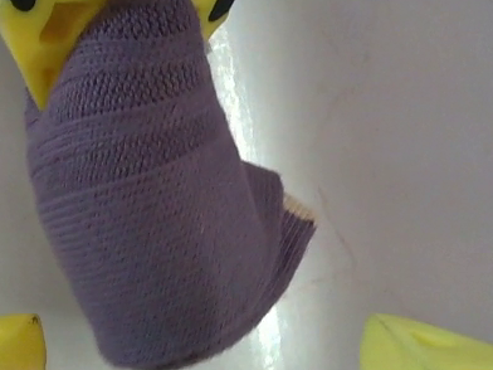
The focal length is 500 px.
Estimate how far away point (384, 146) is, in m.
0.211
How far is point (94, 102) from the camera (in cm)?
10.1
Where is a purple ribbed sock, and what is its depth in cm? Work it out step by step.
Pixel: (177, 241)
Opposite edges: (80, 40), (235, 341)
Size in the image = sqrt((235 - 80)^2 + (341 - 40)^2) = 339 px
Real size ≈ 7.7 cm
Depth = focal length * real size / size in the image = 500 * 7.7 / 339 = 11.4 cm
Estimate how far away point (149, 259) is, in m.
0.109
